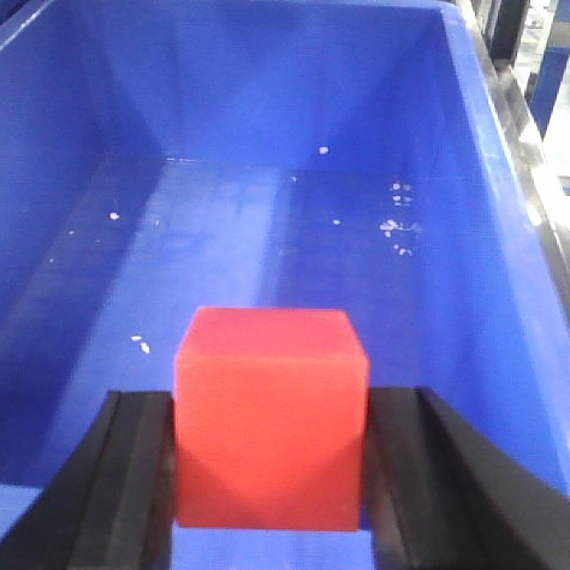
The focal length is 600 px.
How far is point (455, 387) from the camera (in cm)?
33.2
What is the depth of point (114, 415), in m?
0.102
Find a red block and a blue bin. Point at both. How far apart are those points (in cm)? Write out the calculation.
Red block: at (273, 379), depth ≈ 10.3 cm
Blue bin: at (124, 165), depth ≈ 59.9 cm
Difference across the image ≈ 18.8 cm
Depth difference = 59.9 - 10.3 = 49.6 cm
Distance = √(difference across the image² + depth difference²) = √(18.8² + 49.6²) = 53.0 cm
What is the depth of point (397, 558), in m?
0.079
